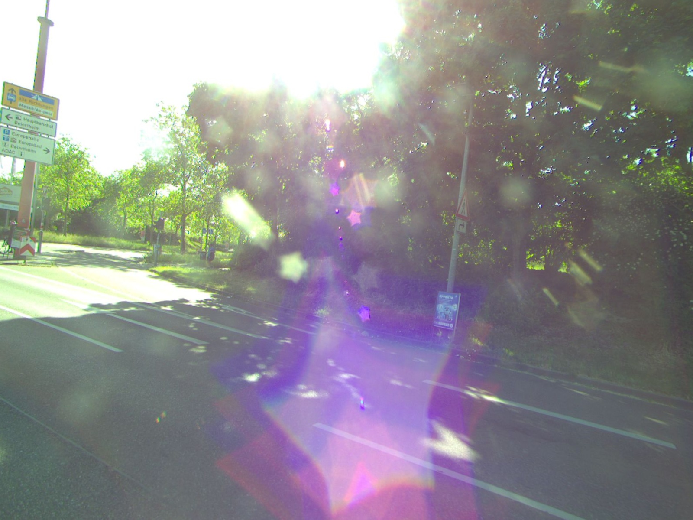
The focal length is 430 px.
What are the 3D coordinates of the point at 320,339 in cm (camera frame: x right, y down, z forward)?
(-58, 168, 930)

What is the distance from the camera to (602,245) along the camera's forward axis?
13315mm

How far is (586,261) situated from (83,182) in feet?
157

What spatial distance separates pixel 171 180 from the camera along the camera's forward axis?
4006 centimetres

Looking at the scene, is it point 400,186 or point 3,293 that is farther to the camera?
point 400,186

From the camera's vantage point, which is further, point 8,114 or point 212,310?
point 8,114

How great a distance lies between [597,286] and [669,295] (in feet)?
6.25

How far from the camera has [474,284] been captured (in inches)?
553

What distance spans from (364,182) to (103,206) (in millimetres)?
76453

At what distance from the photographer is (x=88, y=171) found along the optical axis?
1841 inches

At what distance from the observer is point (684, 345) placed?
10651mm

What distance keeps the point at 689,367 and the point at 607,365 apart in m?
1.93

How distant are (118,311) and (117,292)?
390 cm

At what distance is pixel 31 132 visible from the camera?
1838 centimetres

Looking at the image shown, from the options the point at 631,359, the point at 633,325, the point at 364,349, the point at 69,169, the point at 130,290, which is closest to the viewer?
the point at 364,349

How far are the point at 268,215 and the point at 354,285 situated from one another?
5486mm

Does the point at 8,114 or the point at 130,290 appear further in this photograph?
the point at 8,114

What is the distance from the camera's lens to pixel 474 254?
698 inches

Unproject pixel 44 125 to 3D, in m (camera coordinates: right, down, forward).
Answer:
(-13.18, -5.66, 18.69)

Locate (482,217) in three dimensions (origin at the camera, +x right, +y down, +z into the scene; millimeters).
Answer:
(3980, -1177, 12558)

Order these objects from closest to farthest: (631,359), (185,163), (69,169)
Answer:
(631,359)
(185,163)
(69,169)

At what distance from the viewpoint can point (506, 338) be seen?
11.6 metres

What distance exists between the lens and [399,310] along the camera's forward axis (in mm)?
14187
